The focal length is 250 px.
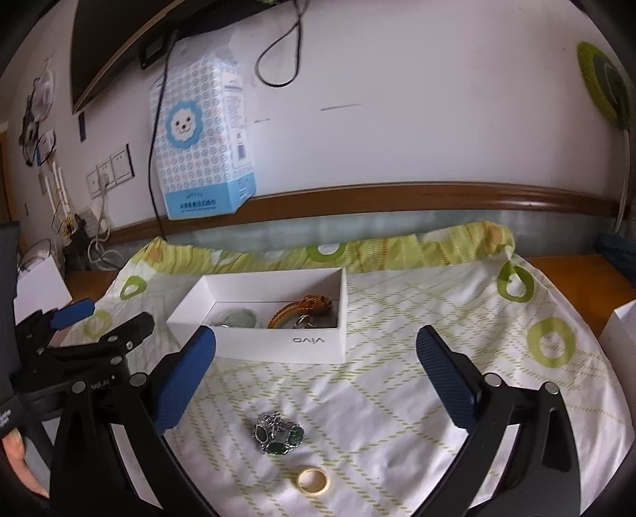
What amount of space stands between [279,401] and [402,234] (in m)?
0.321

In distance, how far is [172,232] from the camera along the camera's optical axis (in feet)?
1.450

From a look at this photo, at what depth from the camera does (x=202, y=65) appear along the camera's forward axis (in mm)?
236

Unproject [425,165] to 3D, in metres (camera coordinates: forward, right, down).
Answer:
(0.338, 0.173, -0.151)

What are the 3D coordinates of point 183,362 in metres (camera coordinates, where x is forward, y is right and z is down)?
(0.074, -0.048, 0.037)

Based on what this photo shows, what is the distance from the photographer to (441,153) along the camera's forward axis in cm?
32.3

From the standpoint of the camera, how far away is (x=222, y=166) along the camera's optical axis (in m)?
0.317

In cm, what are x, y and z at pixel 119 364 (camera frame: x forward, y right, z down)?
(9.0, -10.5, 5.5)

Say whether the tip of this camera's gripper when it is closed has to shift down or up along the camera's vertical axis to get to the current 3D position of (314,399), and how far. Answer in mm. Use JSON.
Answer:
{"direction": "down", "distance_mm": 77}

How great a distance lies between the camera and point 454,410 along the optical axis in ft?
0.209

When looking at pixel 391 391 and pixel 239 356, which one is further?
pixel 239 356

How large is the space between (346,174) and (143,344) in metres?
0.389

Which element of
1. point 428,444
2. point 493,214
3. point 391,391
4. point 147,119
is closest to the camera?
point 428,444

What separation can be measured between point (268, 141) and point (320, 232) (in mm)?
180

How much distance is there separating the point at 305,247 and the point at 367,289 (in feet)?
0.471

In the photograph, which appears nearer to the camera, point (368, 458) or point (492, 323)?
point (368, 458)

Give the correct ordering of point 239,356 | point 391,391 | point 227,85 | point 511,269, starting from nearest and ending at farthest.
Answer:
point 391,391
point 239,356
point 511,269
point 227,85

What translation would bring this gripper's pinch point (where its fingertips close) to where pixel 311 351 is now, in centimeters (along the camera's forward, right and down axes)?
(7.4, -0.6, 4.2)

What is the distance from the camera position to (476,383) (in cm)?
6.0

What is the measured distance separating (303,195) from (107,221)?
0.586 metres

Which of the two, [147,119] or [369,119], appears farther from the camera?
[147,119]

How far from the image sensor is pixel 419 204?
0.337 meters

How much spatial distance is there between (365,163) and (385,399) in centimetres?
32.5

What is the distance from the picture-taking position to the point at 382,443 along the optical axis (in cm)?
13.3

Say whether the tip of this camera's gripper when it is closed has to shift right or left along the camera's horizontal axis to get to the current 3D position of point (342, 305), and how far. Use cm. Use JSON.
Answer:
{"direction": "right", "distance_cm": 2.1}

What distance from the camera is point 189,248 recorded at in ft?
1.455

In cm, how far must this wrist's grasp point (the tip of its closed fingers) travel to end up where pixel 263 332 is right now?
8.7
